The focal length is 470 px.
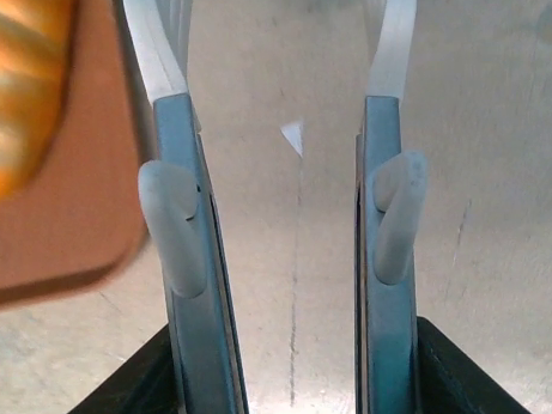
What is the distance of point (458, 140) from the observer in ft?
0.596

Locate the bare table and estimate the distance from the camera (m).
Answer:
(531, 198), 0.176 m

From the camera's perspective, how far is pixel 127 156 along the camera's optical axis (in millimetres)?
206

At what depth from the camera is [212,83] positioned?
202 mm

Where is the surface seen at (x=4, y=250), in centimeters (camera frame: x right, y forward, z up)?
(-12.4, 21.8, -2.0)

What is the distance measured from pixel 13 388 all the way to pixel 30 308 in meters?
0.037

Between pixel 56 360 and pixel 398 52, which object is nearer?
pixel 398 52

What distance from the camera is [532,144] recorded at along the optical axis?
17.6cm

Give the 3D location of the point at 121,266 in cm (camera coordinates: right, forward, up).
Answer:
(-6.6, 20.6, -2.5)

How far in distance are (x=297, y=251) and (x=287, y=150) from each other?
4.2cm

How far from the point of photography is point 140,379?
71 mm

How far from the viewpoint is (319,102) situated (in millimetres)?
193

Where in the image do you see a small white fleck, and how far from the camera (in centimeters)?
(291, 138), 19.5 centimeters

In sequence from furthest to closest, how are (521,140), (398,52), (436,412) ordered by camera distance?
(521,140), (398,52), (436,412)

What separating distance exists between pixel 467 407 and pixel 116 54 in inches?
7.80

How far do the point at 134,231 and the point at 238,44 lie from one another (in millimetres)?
92

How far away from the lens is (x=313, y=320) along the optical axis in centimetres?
19.3

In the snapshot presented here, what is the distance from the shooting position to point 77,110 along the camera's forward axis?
8.30 inches

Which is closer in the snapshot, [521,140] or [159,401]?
[159,401]
